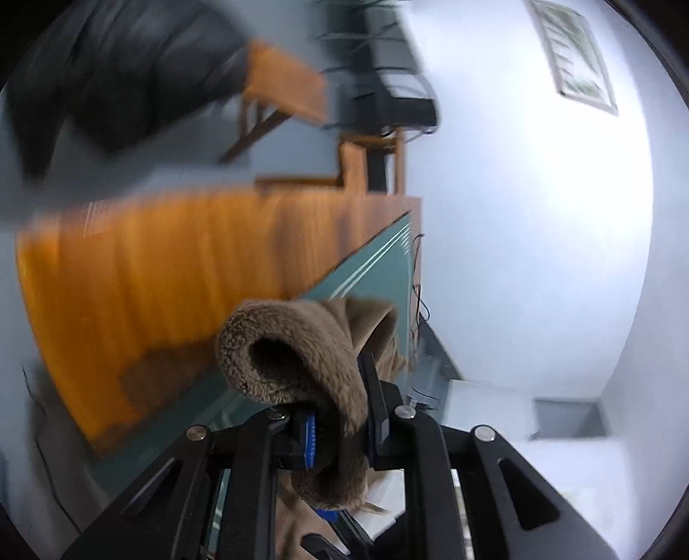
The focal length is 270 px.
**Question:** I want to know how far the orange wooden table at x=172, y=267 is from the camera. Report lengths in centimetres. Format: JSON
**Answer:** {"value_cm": 16.4}

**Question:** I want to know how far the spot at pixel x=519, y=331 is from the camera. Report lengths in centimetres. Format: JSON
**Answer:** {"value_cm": 210.2}

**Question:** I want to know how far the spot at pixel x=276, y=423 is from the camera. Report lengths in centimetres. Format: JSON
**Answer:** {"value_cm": 7.1}

